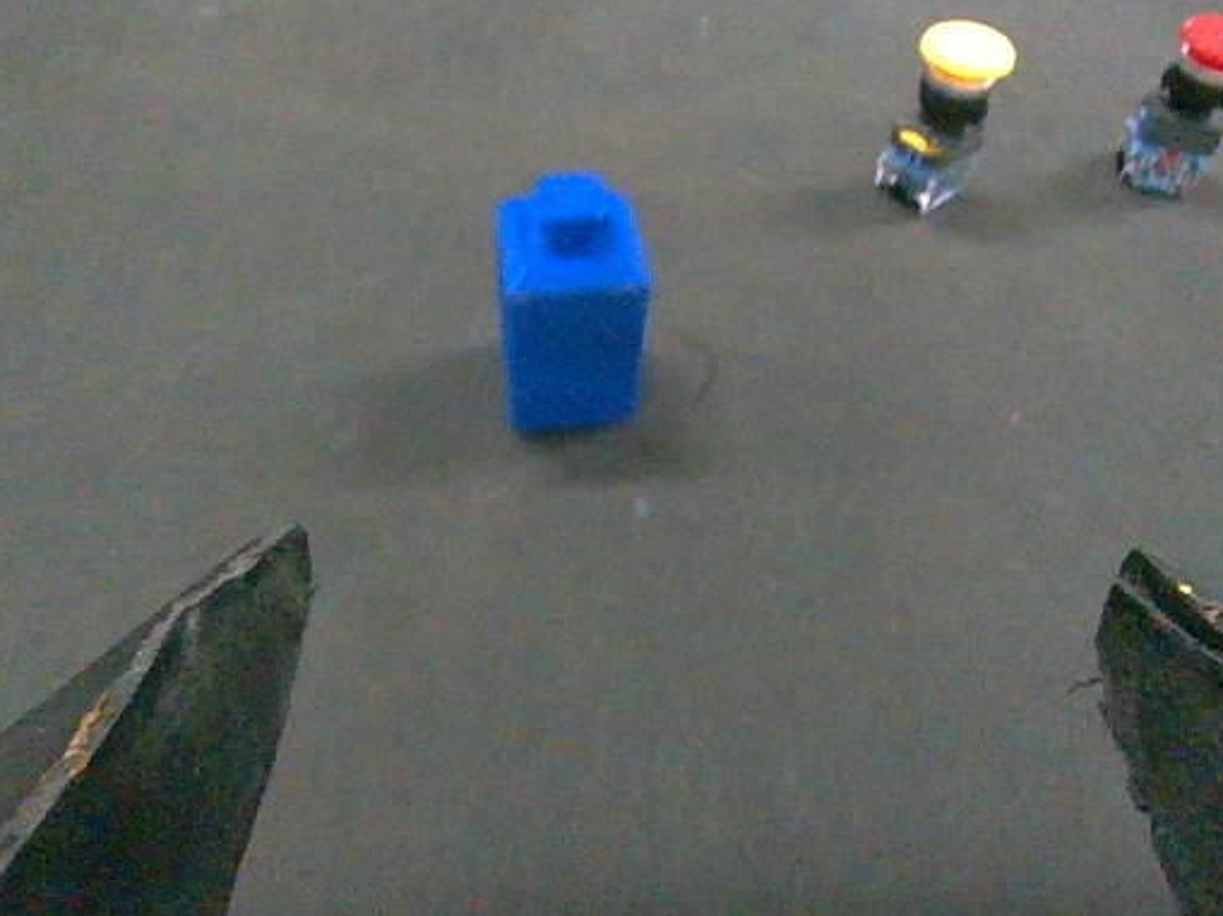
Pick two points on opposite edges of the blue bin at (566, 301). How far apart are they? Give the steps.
Physical size ~ 4.6 cm
Edges: (500, 306), (646, 296)
Size in pixels = sqrt((646 - 500)**2 + (306 - 296)**2) = 146 px
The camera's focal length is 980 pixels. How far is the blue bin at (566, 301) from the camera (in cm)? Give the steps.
Depth = focal length * physical size / size in pixels = 980 * 4.6 / 146 = 30.9 cm
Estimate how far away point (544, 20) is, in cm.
57.0
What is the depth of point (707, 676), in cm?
29.5
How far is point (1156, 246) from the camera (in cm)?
45.3
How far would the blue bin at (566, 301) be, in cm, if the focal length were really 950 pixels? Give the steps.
Depth = focal length * physical size / size in pixels = 950 * 4.6 / 146 = 29.9 cm
